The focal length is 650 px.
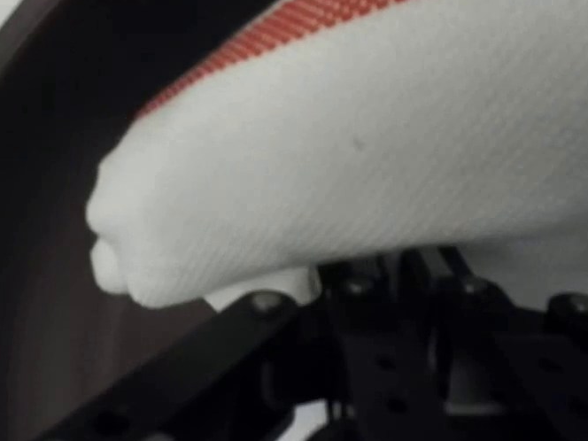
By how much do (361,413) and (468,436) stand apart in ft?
0.054

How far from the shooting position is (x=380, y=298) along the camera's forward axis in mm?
126

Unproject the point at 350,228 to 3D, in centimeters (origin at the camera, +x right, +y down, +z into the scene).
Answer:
(1.1, 0.1, 12.5)

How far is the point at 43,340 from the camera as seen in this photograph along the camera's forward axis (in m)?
0.214

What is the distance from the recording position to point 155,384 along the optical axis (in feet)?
0.329

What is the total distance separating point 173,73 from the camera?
0.638 feet

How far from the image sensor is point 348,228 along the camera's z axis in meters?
0.125

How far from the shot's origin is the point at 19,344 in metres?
0.212

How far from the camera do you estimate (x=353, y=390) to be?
0.095 meters

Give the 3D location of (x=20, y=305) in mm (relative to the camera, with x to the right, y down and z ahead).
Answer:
(-90, 28, 210)

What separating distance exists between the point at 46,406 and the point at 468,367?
158 millimetres

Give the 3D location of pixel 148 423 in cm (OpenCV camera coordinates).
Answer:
(-2.1, 2.9, 9.2)

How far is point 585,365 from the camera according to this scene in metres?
0.103

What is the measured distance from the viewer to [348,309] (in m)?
0.123
